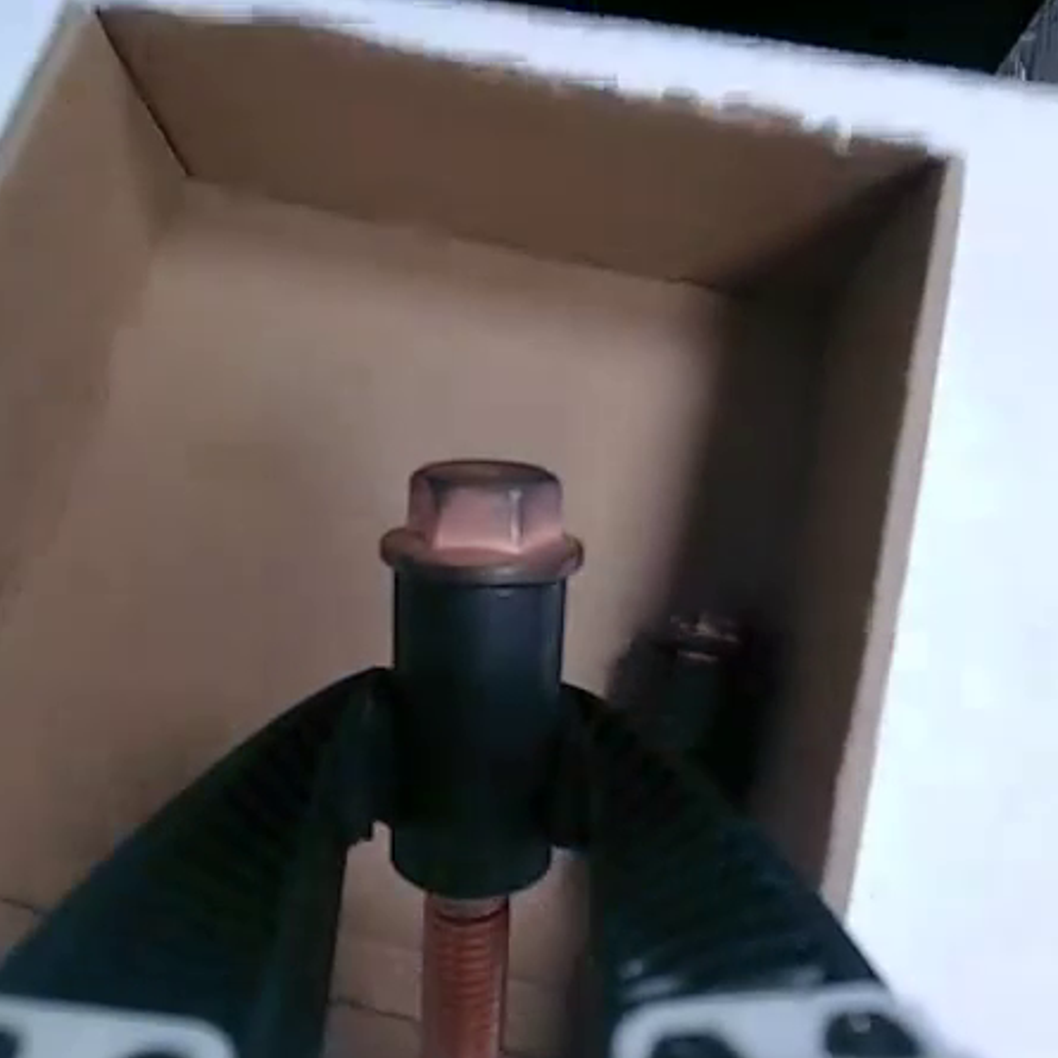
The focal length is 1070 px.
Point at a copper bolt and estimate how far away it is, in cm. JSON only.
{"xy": [467, 935], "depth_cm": 13.4}
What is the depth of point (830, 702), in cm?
16.7
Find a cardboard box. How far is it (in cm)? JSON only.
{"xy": [269, 265], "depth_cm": 24.5}
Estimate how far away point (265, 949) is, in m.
0.09
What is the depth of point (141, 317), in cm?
24.2
